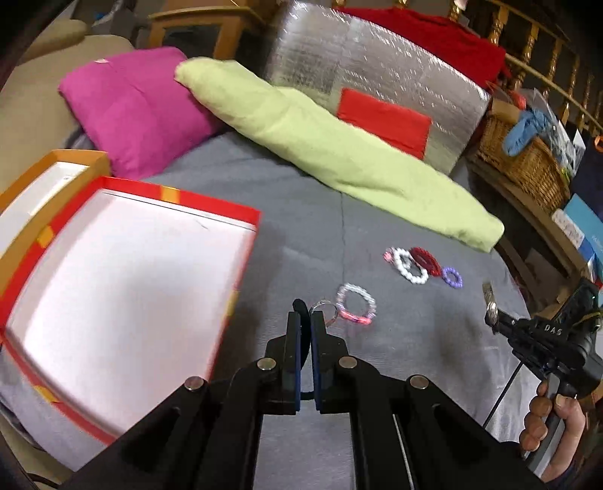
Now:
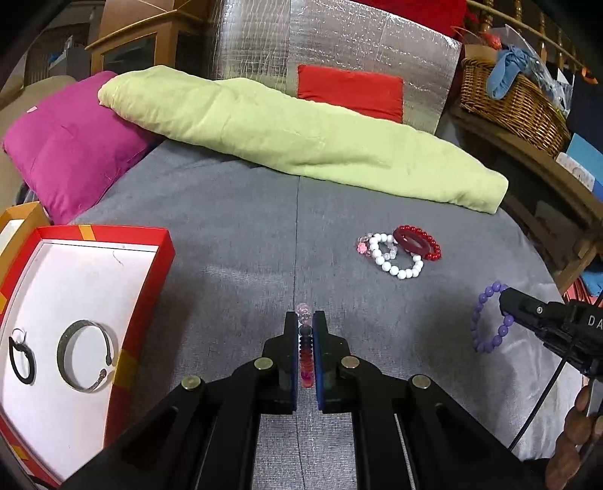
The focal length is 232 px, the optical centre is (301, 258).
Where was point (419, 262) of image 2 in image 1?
[425, 274]
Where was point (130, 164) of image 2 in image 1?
[193, 144]
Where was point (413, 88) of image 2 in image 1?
[439, 129]
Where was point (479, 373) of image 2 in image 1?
[462, 358]
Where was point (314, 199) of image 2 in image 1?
[354, 213]
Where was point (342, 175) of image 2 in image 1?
[375, 199]
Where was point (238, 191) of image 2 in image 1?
[296, 194]
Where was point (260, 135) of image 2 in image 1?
[319, 152]
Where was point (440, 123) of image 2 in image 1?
[455, 165]
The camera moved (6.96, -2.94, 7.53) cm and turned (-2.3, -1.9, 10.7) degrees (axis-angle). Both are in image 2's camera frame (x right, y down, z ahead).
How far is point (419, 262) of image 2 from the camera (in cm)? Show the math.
Same point in image 1: (425, 274)
Lens distortion: too large to triangulate
Depth ≈ 23.8 cm
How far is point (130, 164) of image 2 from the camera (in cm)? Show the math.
Same point in image 1: (193, 144)
Lens distortion: too large to triangulate
Depth ≈ 31.5 cm
